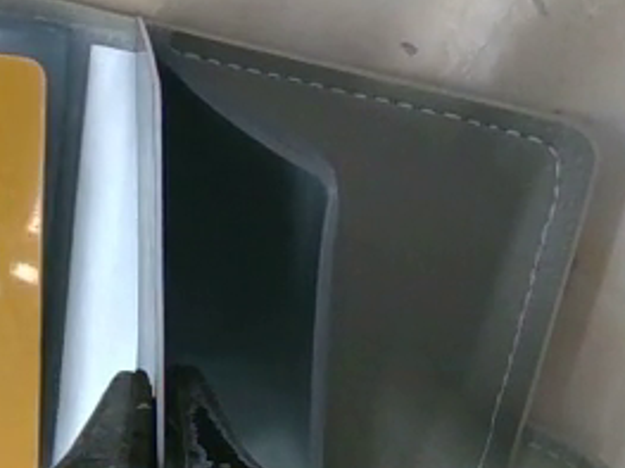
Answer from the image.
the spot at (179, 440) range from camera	4.4 in
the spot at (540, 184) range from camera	5.2 in
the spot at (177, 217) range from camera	5.7 in
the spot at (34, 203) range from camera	5.7 in
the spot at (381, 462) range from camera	5.9 in
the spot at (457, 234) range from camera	5.4 in
